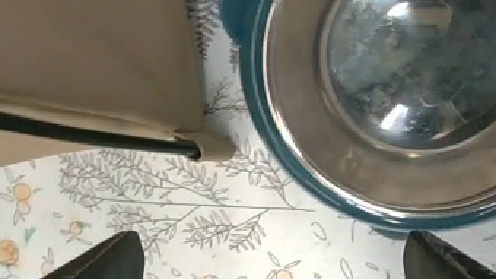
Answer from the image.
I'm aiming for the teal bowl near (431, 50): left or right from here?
right
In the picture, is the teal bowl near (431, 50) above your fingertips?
yes
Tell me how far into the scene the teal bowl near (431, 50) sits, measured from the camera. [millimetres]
225
